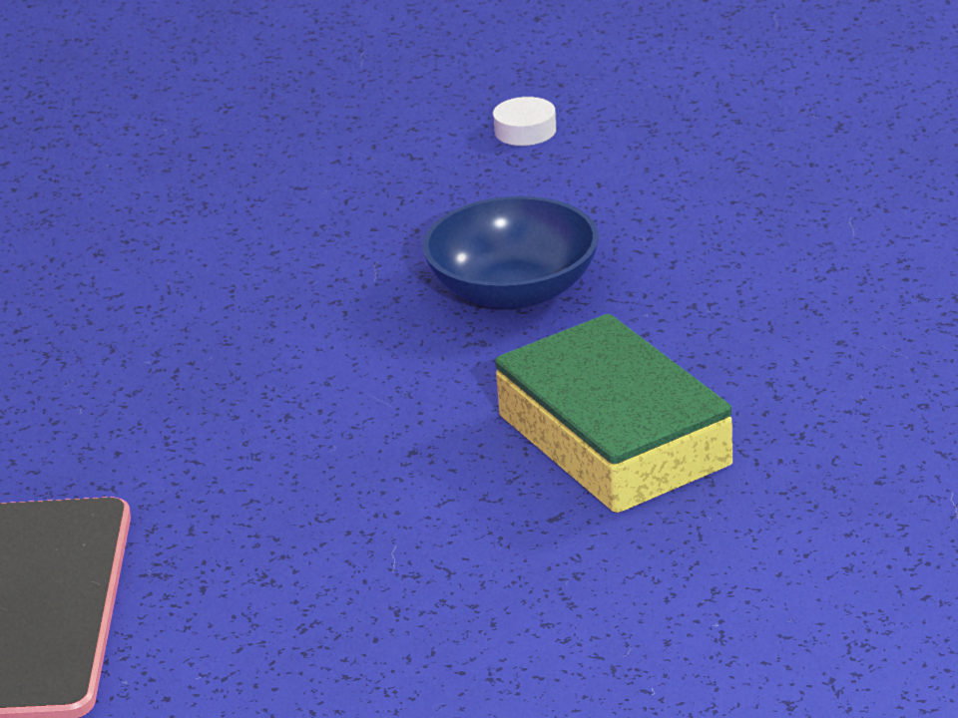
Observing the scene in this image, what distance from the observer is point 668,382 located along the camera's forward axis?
4.049ft

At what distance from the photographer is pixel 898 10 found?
5.309 ft

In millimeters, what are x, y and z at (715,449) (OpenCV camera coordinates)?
(108, 41, 1220)

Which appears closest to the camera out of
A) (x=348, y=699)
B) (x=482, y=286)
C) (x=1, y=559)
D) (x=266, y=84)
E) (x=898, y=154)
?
(x=348, y=699)

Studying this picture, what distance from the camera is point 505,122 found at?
59.28 inches

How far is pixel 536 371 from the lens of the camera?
1250mm

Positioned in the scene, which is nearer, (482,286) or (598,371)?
(598,371)

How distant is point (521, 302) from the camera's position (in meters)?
1.340

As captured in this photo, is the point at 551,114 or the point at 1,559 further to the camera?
the point at 551,114

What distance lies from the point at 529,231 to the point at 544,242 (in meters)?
0.011

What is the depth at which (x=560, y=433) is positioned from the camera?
4.023ft

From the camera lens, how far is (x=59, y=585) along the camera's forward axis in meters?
1.178

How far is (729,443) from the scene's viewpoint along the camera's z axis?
1224 millimetres

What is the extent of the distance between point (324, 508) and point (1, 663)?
6.78 inches

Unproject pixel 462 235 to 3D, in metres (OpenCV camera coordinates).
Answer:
(-0.009, -0.064, 1.395)

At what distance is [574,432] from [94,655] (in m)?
0.239

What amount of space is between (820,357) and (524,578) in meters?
0.220
